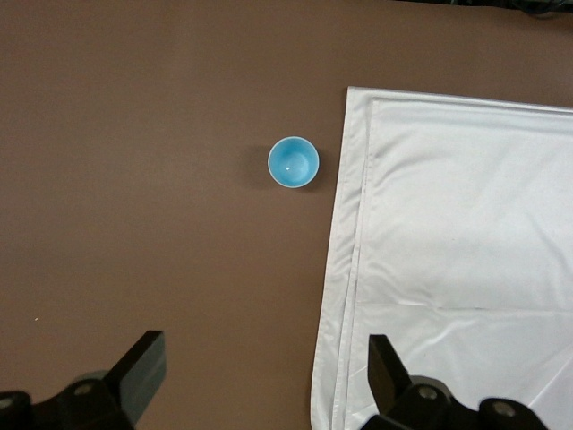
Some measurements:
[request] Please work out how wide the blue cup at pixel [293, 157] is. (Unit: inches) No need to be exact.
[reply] 3in
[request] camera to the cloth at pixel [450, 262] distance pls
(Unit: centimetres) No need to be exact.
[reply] 60cm
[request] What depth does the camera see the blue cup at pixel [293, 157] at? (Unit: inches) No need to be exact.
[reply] 24in
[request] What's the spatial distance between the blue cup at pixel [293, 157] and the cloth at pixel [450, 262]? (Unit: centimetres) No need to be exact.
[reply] 33cm
